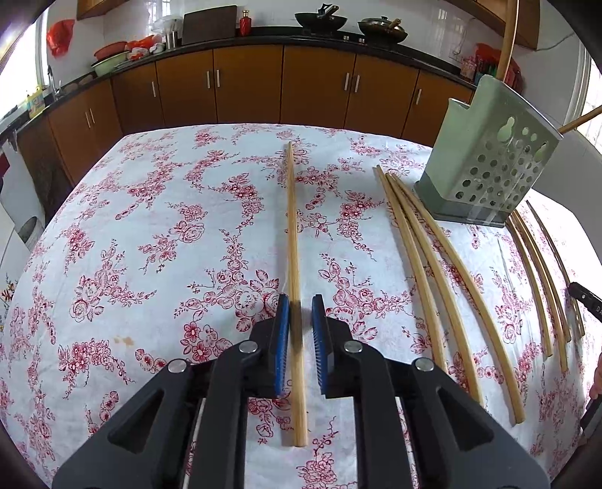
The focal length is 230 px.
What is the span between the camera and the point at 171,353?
10.5cm

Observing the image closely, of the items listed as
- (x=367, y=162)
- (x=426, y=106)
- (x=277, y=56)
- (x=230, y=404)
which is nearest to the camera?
(x=230, y=404)

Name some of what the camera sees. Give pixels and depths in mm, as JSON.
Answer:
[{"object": "table", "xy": [150, 233], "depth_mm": 156}, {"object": "chopstick", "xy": [291, 233], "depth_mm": 167}]

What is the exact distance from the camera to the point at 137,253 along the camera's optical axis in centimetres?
14.3

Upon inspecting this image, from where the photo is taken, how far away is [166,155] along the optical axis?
231 mm

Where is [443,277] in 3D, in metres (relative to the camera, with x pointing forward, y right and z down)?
(0.146, 0.104, 0.024)

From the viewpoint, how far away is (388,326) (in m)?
0.13

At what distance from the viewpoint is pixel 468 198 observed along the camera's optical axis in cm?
17.6

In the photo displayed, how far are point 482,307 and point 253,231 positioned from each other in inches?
7.32

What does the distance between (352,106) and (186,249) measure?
1.33 meters

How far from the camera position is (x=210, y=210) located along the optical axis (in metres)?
0.18

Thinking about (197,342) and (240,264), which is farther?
(240,264)

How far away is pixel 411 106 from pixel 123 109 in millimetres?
1863

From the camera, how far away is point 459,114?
0.14m

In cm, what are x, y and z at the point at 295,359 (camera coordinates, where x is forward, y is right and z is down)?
(11.2, -0.2, 6.0)

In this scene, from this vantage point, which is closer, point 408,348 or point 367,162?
point 408,348

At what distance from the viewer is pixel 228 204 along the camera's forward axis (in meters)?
0.18

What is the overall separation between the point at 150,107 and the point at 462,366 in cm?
171.0
